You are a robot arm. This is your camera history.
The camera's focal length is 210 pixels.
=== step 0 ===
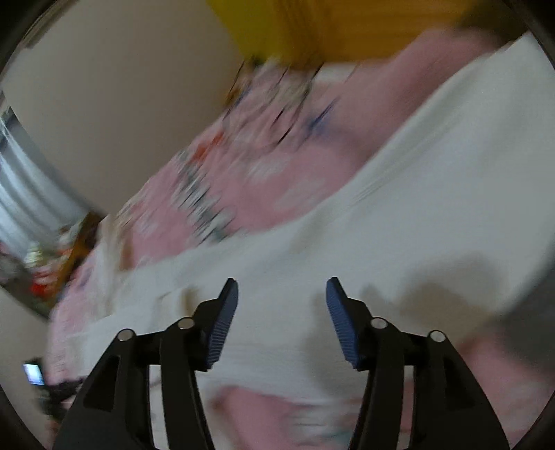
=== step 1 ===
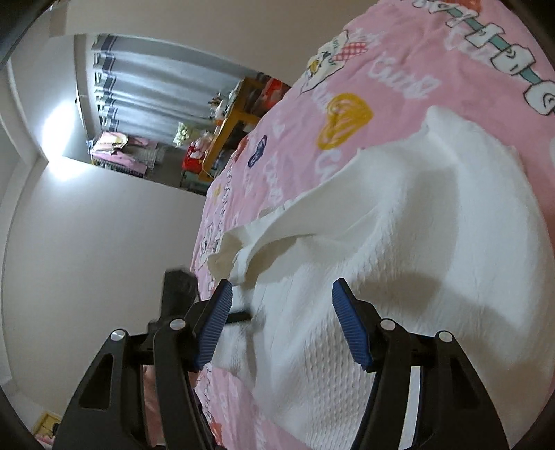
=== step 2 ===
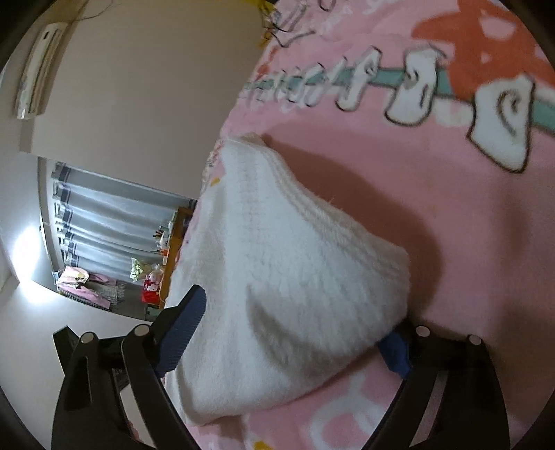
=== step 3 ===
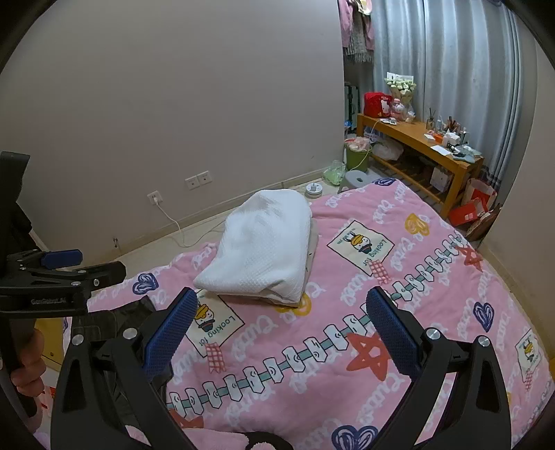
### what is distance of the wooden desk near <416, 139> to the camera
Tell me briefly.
1199 millimetres or so.

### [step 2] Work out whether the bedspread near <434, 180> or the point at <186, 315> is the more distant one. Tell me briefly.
The point at <186, 315> is further.

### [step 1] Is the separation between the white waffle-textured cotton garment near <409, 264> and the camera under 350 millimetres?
Yes

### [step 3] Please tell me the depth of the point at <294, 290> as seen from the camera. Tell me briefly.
The depth is 500 millimetres.

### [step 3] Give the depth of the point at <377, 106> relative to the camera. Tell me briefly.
I'd say 1452 millimetres.

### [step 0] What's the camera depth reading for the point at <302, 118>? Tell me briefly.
That's 465 millimetres.

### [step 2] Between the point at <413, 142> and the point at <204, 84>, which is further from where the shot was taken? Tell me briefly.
I'd go with the point at <204, 84>.

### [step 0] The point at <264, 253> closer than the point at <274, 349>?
No

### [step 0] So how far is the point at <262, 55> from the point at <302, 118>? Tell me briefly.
The distance is about 883 millimetres.

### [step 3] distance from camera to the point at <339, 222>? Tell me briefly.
Around 755 millimetres.

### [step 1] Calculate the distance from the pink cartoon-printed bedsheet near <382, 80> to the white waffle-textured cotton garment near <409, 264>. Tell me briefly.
Approximately 277 millimetres.

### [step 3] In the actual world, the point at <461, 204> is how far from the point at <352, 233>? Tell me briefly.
Estimated: 1245 millimetres.

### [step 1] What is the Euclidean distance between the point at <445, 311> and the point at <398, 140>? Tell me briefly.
~183 millimetres

